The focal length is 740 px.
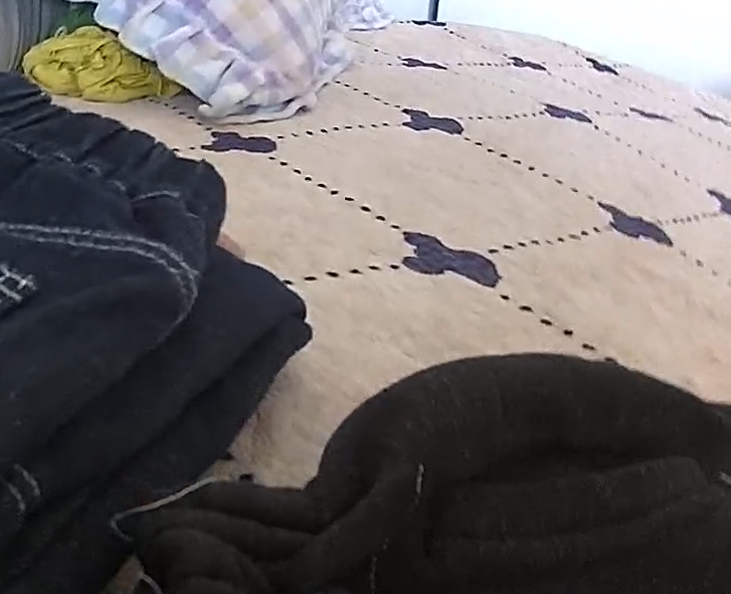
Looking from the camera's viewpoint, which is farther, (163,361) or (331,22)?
(331,22)

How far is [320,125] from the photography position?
623 millimetres

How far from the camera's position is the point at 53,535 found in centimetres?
13.2

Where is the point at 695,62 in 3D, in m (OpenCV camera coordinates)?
(0.792, -0.568, 1.581)

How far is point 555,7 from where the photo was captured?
61.41 inches

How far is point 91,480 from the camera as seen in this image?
144 millimetres

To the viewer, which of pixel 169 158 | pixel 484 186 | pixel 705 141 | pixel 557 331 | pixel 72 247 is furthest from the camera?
pixel 705 141

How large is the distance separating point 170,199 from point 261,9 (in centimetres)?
45.7

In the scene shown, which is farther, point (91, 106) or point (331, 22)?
point (331, 22)

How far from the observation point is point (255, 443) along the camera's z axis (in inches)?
10.24

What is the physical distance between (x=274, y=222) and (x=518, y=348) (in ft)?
0.546

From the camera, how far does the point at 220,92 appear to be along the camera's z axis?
1.933 feet

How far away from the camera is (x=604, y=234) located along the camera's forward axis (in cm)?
51.3

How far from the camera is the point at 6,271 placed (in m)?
0.153

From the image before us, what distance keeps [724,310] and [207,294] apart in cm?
35.7

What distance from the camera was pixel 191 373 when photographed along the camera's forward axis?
0.193m

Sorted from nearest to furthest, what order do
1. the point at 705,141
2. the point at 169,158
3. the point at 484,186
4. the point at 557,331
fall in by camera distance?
1. the point at 169,158
2. the point at 557,331
3. the point at 484,186
4. the point at 705,141

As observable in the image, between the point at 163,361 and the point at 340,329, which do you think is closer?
the point at 163,361

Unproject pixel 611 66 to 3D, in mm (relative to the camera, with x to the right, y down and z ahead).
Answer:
(418, -390, 1161)

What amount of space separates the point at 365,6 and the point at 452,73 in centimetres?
28.1

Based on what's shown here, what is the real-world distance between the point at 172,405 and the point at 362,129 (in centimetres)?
48.2

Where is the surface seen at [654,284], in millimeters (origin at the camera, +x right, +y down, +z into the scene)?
(187, -13, 454)

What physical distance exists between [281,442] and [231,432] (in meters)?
0.056
